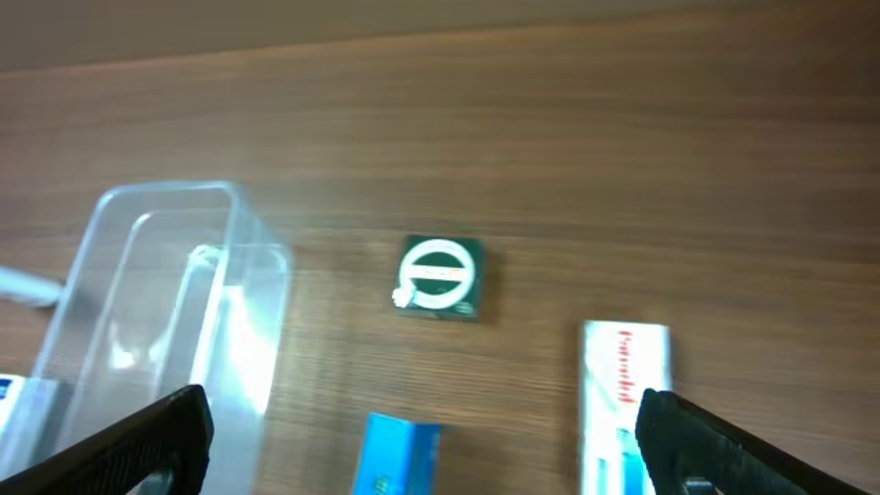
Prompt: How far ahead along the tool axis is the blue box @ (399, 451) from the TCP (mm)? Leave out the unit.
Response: 109

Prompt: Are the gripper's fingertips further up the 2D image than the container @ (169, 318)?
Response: no

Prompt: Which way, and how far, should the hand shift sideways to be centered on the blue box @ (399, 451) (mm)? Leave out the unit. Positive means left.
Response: +21

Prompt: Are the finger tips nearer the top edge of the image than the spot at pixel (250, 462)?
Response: yes

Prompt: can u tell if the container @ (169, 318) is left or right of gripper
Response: left

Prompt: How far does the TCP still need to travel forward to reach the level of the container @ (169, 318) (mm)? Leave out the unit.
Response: 270

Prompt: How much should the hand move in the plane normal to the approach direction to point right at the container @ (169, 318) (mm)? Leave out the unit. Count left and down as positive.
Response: [+247, +159]

